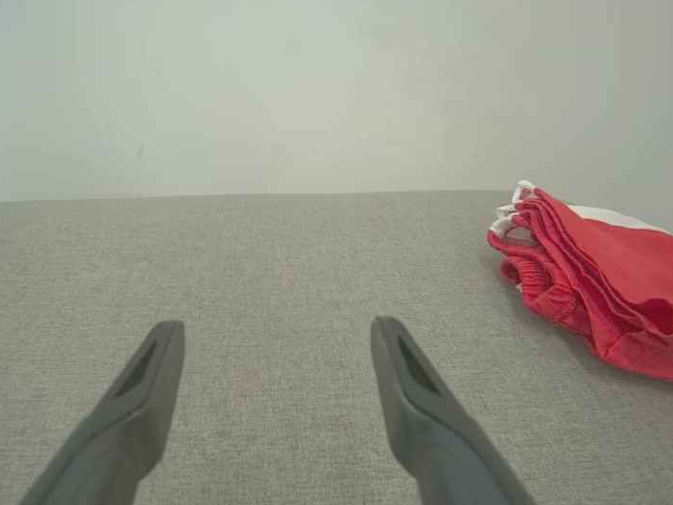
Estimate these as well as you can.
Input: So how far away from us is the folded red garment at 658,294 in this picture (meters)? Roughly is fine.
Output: 0.25 m
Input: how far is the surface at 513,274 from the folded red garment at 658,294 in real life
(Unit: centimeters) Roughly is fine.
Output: 9 cm
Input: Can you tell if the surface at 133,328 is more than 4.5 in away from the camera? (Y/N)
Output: Y
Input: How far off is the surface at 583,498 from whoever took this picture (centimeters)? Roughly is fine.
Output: 19 cm
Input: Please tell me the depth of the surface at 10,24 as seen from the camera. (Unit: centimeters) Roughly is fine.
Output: 52 cm
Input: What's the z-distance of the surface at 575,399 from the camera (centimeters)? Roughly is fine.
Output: 24 cm
